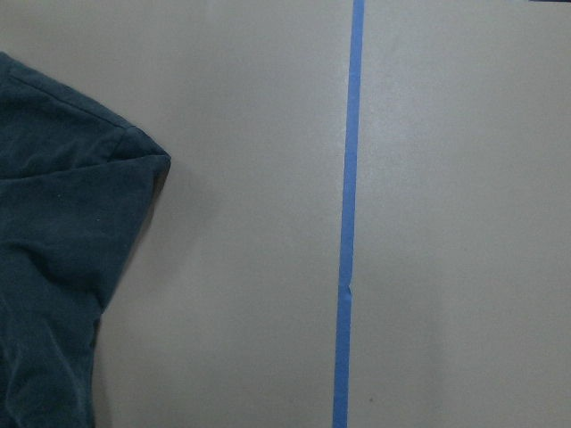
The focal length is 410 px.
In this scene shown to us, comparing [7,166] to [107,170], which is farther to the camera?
[7,166]

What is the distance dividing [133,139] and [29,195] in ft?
0.297

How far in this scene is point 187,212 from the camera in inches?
12.95

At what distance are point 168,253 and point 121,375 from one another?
93mm

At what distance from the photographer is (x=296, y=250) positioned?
31.5 cm

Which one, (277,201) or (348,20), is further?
(348,20)

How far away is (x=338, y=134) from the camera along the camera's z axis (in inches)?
13.42

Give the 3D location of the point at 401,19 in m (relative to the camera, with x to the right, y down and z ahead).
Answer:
(0.104, -0.174, 0.371)

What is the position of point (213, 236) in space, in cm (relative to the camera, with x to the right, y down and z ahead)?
(-5.7, 1.9, 32.1)

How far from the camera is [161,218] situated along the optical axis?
0.329 m

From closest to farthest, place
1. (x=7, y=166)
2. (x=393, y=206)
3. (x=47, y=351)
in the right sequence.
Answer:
(x=47, y=351) < (x=393, y=206) < (x=7, y=166)

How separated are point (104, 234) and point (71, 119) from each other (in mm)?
118

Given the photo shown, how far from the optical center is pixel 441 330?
11.57 inches

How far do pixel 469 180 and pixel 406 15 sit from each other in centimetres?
16.4

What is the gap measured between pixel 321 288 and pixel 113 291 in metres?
0.157

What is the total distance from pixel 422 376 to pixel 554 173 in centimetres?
19.0

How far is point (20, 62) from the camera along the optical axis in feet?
1.197

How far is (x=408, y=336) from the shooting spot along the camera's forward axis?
293 mm

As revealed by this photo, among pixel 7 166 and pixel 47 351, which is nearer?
pixel 47 351

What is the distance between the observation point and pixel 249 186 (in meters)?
0.331

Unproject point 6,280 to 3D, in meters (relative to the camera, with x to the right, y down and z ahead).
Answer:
(-0.188, 0.046, 0.276)

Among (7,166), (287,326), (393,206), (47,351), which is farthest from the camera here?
(7,166)

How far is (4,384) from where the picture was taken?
0.291 meters
